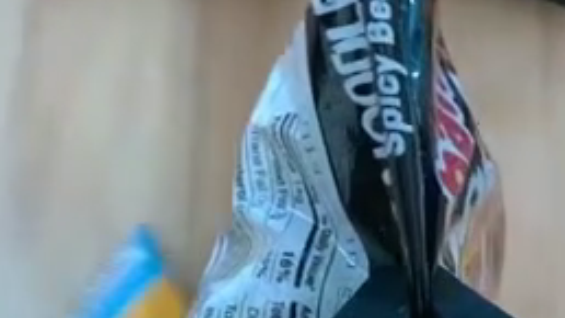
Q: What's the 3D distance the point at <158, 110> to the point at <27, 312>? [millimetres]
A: 70
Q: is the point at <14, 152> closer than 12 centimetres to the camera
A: nope
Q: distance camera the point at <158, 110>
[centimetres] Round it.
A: 22
